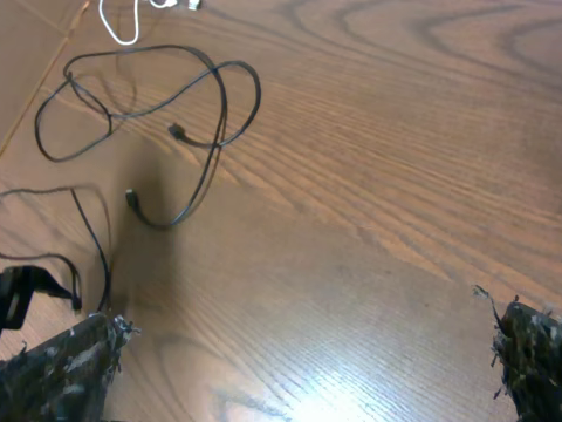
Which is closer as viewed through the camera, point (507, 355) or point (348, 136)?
point (507, 355)

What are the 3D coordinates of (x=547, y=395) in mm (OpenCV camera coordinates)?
(57, 40, 79)

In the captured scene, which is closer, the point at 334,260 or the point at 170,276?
the point at 334,260

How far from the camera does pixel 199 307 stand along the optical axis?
0.452m

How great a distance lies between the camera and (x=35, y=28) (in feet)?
2.487

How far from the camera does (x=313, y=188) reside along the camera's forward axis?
1.396ft

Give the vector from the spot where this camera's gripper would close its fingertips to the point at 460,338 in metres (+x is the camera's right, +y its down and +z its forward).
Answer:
(0.149, 0.074, 0.221)

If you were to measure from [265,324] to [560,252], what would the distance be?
281mm

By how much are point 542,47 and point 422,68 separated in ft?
0.367

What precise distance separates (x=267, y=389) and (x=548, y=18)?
46.1cm

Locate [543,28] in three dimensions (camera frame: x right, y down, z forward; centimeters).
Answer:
(25.6, -17.7, 35.4)

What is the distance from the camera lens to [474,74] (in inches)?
14.72

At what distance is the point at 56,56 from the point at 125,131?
34.2cm

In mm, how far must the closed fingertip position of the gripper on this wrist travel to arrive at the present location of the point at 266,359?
323

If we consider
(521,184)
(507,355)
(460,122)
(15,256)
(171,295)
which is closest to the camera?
(507,355)

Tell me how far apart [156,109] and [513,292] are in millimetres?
533

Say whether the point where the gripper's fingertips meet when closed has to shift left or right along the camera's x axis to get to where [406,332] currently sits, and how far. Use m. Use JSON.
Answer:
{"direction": "right", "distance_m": 0.110}

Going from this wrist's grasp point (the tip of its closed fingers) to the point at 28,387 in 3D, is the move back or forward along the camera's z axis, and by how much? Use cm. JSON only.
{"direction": "back", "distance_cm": 2.6}

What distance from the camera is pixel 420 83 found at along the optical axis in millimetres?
399

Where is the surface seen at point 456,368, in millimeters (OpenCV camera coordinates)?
(147, 132, 311)

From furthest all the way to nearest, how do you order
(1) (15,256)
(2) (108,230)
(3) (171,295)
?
(1) (15,256) > (2) (108,230) > (3) (171,295)

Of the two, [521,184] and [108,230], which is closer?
[521,184]

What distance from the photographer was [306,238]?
0.412 m

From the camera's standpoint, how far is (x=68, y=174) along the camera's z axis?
65.6 centimetres

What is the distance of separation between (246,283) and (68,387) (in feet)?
1.160

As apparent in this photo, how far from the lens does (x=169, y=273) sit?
489 mm

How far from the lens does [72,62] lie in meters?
0.762
